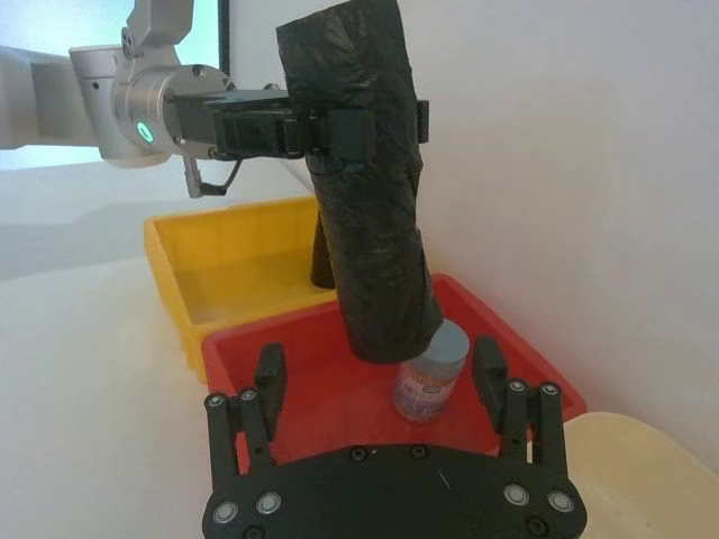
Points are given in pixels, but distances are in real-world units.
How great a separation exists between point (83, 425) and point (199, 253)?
205 millimetres

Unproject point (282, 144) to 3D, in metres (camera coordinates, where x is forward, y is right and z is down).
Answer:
(0.176, -0.031, -0.050)

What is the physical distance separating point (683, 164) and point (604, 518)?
9.96 inches

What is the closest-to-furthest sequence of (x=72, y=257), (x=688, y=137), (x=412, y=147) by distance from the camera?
(x=412, y=147) → (x=688, y=137) → (x=72, y=257)

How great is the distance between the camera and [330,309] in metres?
0.372

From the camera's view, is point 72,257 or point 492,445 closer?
point 492,445

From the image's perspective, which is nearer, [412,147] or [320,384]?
[412,147]

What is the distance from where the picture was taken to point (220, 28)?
0.855 metres

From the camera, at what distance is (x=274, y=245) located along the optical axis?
1.736ft

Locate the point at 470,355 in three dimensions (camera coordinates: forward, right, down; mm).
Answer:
(409, 101, 80)

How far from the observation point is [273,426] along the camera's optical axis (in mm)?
147

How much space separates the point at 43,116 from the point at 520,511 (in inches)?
14.96

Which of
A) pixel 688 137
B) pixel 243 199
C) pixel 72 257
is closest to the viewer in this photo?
pixel 688 137

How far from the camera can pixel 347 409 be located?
371 mm

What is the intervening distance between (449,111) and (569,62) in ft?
0.413

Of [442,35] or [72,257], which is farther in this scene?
[72,257]

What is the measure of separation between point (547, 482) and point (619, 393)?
288 mm

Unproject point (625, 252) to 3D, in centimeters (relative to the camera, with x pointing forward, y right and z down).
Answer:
(31.7, 19.1, -1.2)

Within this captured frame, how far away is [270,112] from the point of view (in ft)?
0.573

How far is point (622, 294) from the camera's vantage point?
1.065 ft

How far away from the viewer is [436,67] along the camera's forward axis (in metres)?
0.432

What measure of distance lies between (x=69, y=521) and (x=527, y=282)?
389mm

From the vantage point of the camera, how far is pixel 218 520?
3.95 inches
